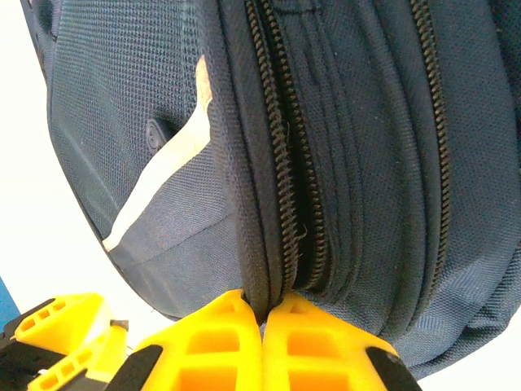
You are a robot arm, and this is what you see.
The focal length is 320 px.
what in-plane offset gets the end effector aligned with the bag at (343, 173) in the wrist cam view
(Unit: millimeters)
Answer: About 23 millimeters to the right and 36 millimeters up.
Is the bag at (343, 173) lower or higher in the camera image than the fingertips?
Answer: In the camera image, the bag at (343, 173) appears higher than the fingertips.
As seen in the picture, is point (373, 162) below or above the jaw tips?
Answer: Point (373, 162) appears above the jaw tips in the picture.
